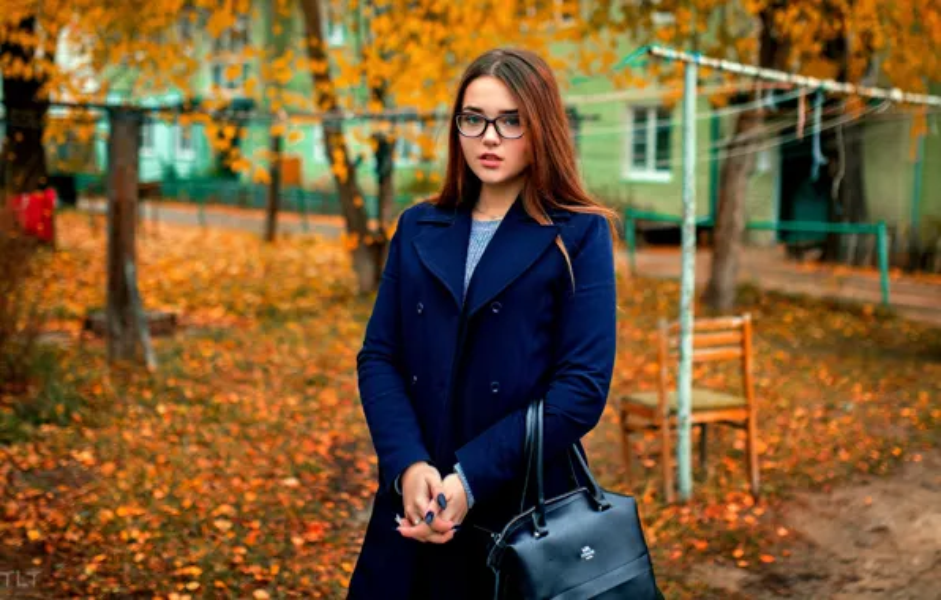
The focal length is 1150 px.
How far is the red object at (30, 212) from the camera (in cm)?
775.0
